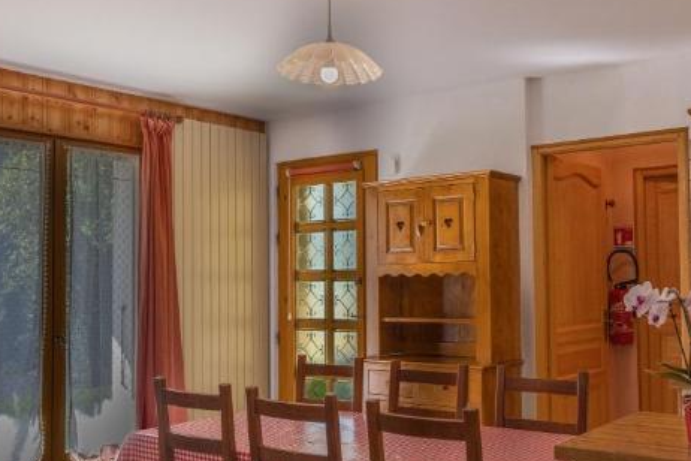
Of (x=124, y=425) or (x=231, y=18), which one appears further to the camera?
(x=124, y=425)

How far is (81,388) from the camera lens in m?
4.90

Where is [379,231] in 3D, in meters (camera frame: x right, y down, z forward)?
(0.22, 0.01, 5.00)

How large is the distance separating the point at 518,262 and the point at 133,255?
7.85ft

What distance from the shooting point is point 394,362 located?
3.48m

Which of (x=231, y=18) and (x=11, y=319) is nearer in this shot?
(x=231, y=18)

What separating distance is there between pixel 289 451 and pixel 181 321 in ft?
9.47

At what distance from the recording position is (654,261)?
5.80 meters

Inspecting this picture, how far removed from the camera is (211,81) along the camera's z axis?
497 centimetres

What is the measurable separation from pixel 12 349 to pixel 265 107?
2236mm

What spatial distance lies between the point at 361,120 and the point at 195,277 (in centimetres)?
154

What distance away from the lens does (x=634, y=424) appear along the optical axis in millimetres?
2231

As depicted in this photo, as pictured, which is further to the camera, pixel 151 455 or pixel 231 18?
pixel 231 18

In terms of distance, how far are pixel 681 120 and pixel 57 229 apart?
3.54 meters

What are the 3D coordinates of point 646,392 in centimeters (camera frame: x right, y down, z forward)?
(212, 114, 551)

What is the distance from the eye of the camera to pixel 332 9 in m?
3.68

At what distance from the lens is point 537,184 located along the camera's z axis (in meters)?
4.74

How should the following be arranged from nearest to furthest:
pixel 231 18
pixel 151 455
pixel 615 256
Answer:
pixel 151 455 < pixel 231 18 < pixel 615 256

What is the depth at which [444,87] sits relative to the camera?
16.7 ft

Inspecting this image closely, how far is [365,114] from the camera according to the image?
18.3ft

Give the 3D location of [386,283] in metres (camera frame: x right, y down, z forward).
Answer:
(0.27, 0.34, 5.16)

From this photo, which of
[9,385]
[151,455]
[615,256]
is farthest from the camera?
[615,256]

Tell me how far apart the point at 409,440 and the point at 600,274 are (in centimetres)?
312
